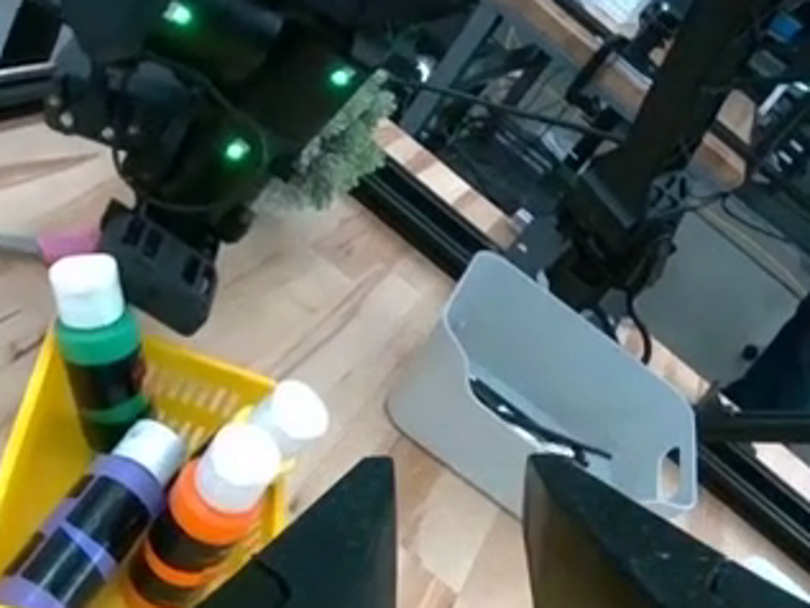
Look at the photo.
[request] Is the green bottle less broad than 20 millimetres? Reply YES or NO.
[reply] NO.
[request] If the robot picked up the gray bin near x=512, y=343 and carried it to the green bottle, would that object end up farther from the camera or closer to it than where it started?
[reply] Closer.
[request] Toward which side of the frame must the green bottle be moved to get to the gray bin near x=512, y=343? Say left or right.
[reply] Right.
